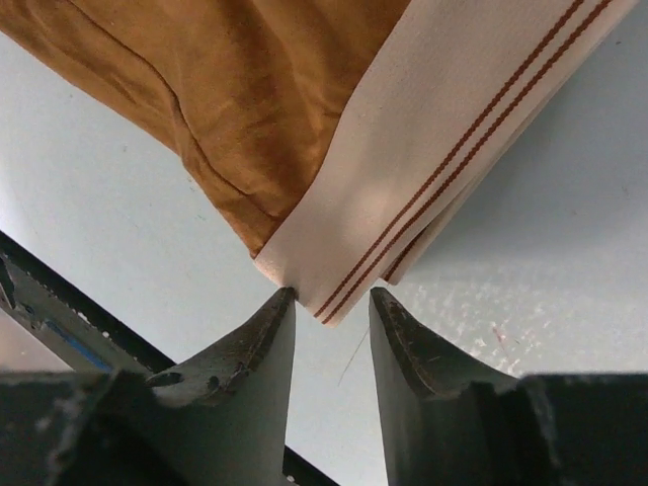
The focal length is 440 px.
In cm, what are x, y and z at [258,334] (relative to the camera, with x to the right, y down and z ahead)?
(-1.5, 2.1, 9.9)

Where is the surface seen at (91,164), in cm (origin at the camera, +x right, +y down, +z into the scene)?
(-11.9, -4.0, 22.5)

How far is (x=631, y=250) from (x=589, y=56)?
0.159 ft

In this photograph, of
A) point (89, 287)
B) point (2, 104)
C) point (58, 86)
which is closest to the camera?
point (58, 86)

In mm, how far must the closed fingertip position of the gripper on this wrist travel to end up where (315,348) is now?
61

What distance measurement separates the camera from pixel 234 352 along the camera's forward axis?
8.8cm

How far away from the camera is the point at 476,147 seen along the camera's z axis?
3.93 inches

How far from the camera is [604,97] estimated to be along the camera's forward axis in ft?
0.305

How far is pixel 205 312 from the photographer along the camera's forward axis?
9.48 inches

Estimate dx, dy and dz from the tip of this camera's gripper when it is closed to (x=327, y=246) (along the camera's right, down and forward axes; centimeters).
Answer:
(-0.2, -1.7, -1.6)

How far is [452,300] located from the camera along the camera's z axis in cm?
14.4

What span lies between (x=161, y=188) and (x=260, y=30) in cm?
10.4

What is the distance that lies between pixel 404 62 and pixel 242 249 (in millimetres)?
116

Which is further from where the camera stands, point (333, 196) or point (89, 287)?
point (89, 287)

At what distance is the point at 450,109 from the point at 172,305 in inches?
8.20

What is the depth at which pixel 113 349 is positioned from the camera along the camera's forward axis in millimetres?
349

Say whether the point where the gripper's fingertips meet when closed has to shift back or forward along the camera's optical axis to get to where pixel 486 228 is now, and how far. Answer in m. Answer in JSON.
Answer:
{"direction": "back", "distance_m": 0.025}

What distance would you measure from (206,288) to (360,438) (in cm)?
11.1

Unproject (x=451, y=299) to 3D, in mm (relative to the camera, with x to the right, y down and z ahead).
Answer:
(42, 19, 144)

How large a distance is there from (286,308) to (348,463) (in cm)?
16.2

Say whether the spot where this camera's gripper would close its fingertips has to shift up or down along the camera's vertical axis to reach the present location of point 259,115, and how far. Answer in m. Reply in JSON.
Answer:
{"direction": "up", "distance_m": 0.055}

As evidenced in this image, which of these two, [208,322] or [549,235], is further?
[208,322]

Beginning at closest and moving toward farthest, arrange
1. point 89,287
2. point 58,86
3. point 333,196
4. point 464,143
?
1. point 464,143
2. point 333,196
3. point 58,86
4. point 89,287

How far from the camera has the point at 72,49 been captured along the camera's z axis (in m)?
0.168

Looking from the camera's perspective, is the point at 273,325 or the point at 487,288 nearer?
the point at 273,325

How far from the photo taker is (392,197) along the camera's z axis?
0.116m

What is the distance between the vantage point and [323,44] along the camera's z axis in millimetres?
109
